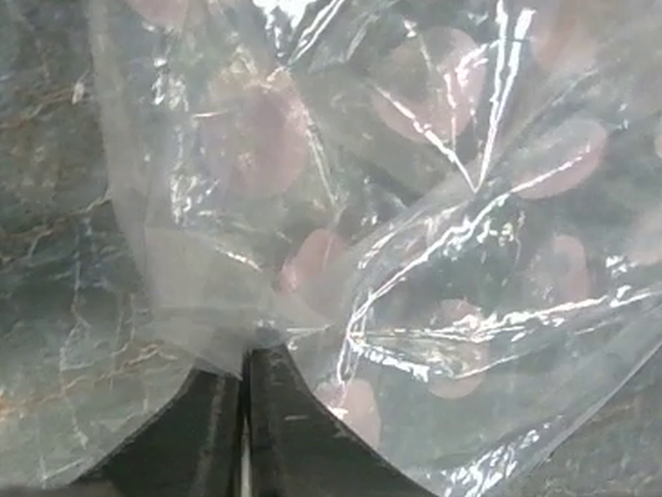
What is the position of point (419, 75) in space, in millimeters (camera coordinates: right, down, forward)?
(21, -42, 194)

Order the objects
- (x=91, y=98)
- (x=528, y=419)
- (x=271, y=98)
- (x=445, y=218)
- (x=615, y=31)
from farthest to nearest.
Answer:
(x=528, y=419) → (x=615, y=31) → (x=445, y=218) → (x=271, y=98) → (x=91, y=98)

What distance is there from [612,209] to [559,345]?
0.154 feet

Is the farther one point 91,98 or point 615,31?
point 615,31

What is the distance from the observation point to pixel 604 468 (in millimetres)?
306

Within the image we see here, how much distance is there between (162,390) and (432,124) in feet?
0.307

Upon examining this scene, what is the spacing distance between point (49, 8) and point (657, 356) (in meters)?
0.259

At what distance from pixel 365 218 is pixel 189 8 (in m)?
0.068

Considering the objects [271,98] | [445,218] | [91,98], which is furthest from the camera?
[445,218]

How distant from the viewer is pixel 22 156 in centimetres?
14.0

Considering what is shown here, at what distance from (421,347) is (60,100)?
4.81 inches

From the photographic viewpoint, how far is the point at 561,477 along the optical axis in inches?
11.35

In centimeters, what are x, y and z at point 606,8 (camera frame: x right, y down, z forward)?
(8.0, -7.0, 23.7)

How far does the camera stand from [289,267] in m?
0.185

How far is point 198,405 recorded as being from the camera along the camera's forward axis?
0.338 ft

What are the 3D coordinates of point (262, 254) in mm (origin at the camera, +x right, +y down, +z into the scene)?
(-16, 1, 180)

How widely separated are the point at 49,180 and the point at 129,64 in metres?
0.027

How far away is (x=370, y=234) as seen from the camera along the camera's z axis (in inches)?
7.76

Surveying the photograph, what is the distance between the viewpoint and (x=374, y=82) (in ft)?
0.612

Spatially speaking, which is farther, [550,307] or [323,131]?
[550,307]

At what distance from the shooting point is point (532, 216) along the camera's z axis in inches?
9.31

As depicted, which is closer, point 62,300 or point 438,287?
point 62,300

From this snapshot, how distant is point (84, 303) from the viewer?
0.509 feet
